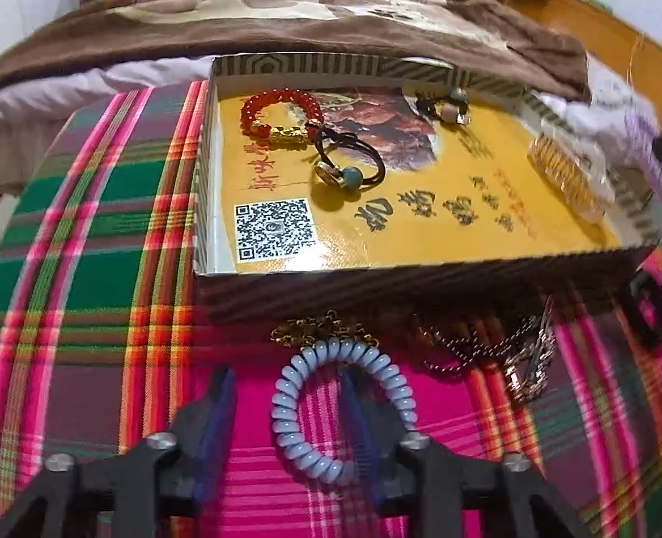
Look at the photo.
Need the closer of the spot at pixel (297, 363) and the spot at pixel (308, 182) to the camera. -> Measured from the camera, the closer of the spot at pixel (297, 363) and the spot at pixel (308, 182) is the spot at pixel (297, 363).
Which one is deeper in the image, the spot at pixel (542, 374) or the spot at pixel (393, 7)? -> Depth comparison of the spot at pixel (393, 7) and the spot at pixel (542, 374): the farther is the spot at pixel (393, 7).
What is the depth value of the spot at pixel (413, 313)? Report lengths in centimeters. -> In camera coordinates, the spot at pixel (413, 313) has a depth of 13.6 cm.
